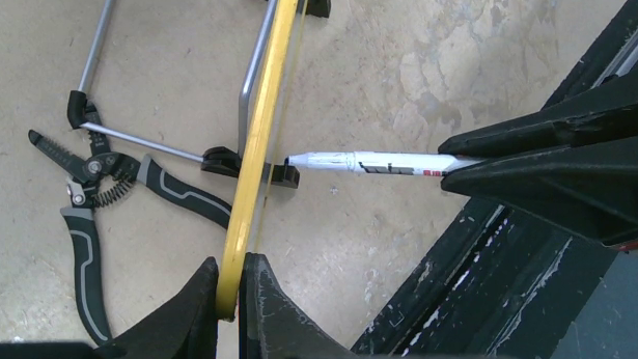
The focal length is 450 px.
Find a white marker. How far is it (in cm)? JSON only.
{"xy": [381, 163], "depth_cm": 19.9}
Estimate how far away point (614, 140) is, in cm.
16.7
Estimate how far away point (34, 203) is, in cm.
30.2
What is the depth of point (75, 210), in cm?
30.5
